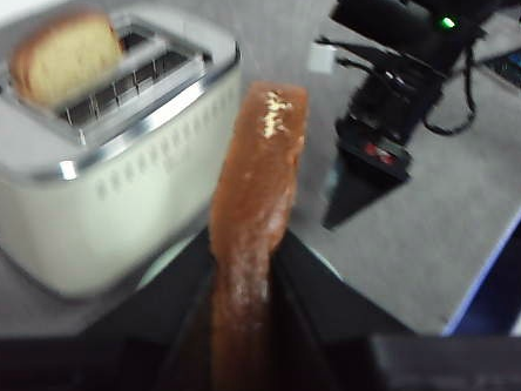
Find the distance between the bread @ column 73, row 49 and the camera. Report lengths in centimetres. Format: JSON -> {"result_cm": 45.9}
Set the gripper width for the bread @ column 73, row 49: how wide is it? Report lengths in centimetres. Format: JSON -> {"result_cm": 6.1}
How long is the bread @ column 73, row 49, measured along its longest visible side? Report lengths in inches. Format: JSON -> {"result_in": 3.9}
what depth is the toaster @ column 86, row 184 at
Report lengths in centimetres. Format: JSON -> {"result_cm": 39.4}
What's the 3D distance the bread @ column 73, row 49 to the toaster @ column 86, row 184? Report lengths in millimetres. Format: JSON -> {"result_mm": 131}
